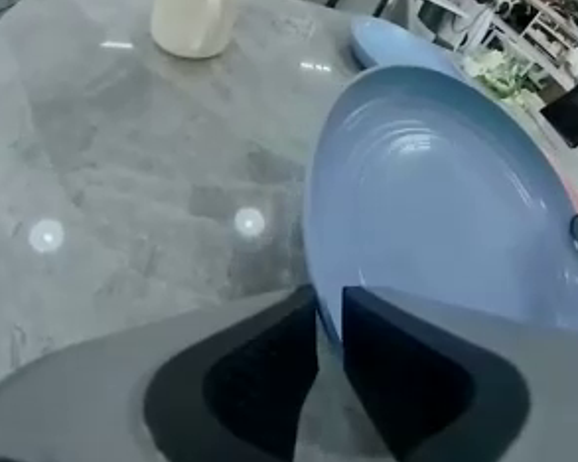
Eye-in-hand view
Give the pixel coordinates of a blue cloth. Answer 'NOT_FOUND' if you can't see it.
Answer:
NOT_FOUND
Give a pixel on a plate, and its distance along the optical axis in cm. Answer 'NOT_FOUND' if you can't see it.
Answer:
(454, 208), 18.0 centimeters
how far is the cream cup located at (196, 0) from the surface at (563, 4) in real life
Answer in a sentence. Answer 'NOT_FOUND' if you can't see it.
Answer:
The cream cup located at (196, 0) lies at a distance from the surface at (563, 4) of about 337.4 centimeters.
